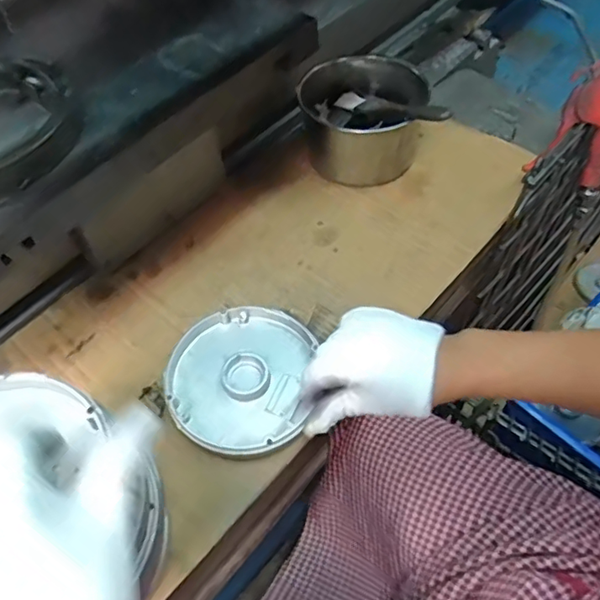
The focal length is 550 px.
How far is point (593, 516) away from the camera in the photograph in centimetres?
49.0

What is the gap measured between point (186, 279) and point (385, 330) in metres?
0.232

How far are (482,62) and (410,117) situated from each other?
32.9 centimetres

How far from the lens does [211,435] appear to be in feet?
1.530

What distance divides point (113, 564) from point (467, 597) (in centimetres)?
35.4

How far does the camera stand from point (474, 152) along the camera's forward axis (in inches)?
26.81

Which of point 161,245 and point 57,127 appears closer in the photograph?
point 57,127

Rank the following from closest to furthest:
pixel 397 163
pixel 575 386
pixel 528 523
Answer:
1. pixel 575 386
2. pixel 528 523
3. pixel 397 163

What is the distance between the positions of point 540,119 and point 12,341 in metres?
0.714

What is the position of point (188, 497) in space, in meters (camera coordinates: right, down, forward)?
(-0.091, 0.160, 0.446)

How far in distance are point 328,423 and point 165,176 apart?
0.306 m

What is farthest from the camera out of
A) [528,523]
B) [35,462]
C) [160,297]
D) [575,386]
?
[160,297]

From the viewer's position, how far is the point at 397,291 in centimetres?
56.1

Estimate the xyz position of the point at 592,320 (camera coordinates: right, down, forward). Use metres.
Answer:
(0.486, 0.034, 0.911)

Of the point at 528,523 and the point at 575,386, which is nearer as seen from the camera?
the point at 575,386

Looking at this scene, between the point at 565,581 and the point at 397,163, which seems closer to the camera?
the point at 565,581

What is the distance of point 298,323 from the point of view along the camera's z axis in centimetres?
51.7

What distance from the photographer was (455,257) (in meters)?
0.580

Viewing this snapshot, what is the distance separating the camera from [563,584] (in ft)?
1.404

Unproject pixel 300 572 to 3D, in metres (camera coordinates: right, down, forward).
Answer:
(0.001, 0.330, 0.662)

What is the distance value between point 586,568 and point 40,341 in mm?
527

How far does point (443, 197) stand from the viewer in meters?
0.637

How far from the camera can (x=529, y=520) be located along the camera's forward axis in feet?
1.617
